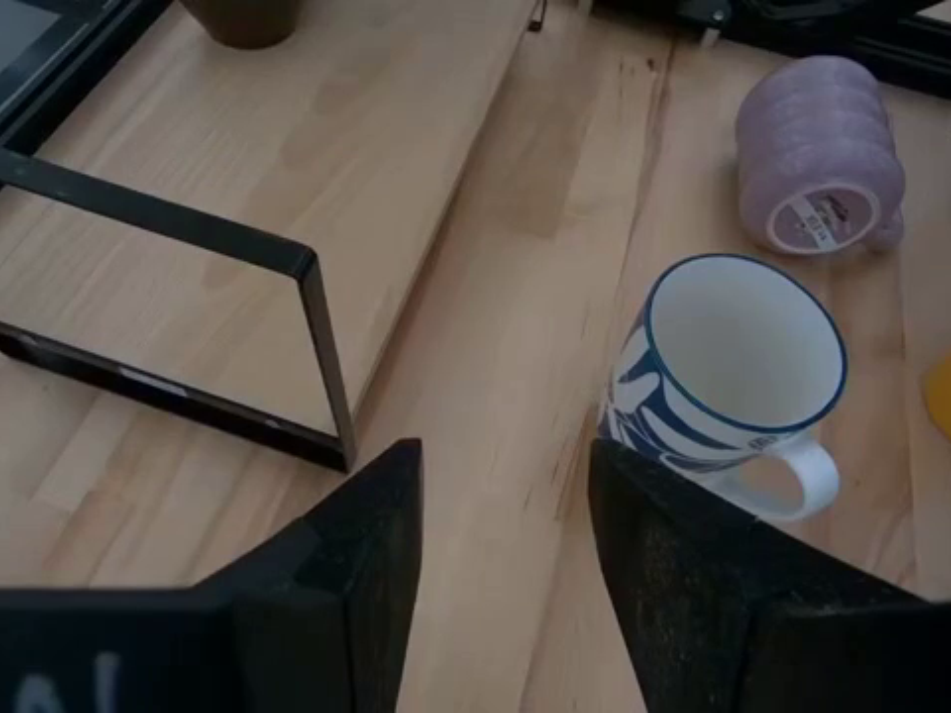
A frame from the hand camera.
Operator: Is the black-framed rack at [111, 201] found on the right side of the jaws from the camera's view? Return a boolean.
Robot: False
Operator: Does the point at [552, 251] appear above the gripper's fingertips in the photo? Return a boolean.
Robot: True.
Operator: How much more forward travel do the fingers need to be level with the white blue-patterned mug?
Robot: 14.2 centimeters.
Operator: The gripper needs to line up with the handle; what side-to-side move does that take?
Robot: Right: 12.3 centimeters.
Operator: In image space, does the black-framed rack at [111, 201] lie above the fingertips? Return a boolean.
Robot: True.
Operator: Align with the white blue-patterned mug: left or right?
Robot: Right.
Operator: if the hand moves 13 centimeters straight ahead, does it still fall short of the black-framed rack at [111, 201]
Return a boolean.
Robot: False
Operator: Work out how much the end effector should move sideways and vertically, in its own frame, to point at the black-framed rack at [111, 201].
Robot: Left: 10.7 centimeters, up: 3.7 centimeters.
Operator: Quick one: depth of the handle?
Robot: 25.0 centimeters.
